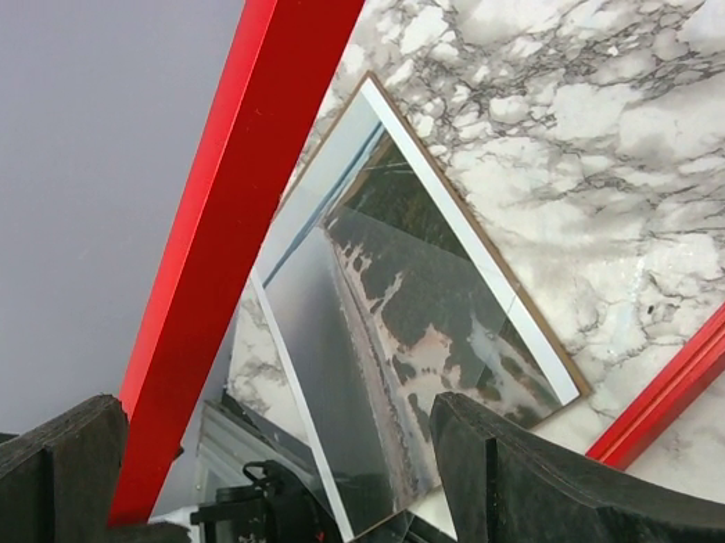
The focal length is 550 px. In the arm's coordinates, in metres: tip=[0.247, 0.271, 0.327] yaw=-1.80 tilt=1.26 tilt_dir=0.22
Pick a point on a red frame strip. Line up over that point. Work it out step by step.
Red frame strip: pixel (714, 346)
Where the gripper would land: (700, 410)
Gap right in the picture ≈ 0.015 m
Gap up in the picture ≈ 0.036 m
Picture right, in the arm's axes = (cos(yaw), sin(yaw)) = (cos(-1.80), sin(-1.80)) = (-0.227, -0.974)
Picture up, in the arm's axes = (-sin(yaw), cos(yaw)) = (0.974, -0.227)
Move = gap right · picture right + gap up · picture up = 0.015 · (-0.227, -0.974) + 0.036 · (0.974, -0.227) = (0.032, -0.023) m
New position = tip + move = (0.247, 0.271) + (0.032, -0.023) = (0.279, 0.248) m
Distance to move = √(0.032² + (-0.023)²) = 0.039 m
Lined up before the move (within 0.02 m)? 0.039 ≥ 0.02, so no
